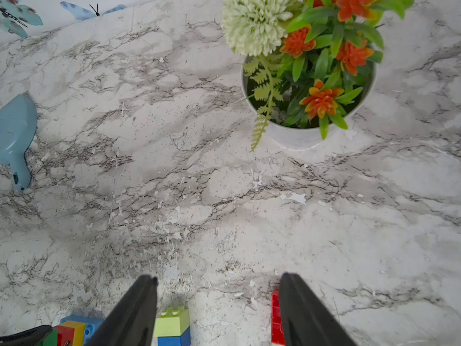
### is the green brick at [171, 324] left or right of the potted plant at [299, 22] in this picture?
left

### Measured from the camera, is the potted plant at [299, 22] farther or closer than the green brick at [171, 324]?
closer

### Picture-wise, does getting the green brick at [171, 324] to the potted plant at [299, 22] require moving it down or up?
up

